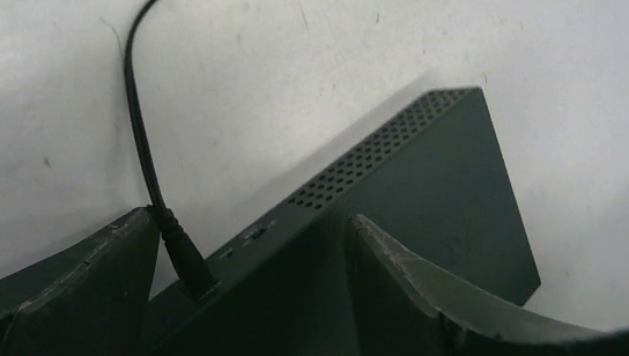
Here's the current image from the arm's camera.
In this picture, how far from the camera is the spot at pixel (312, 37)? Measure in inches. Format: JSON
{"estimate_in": 7.1}
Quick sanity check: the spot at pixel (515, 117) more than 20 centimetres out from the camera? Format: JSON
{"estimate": true}
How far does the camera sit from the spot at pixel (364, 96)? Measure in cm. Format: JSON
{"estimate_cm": 19.8}
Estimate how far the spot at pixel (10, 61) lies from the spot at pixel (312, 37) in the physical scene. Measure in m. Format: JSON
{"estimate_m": 0.100}
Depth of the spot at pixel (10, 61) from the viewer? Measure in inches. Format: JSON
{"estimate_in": 4.8}
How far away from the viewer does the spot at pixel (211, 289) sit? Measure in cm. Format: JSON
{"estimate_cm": 14.6}
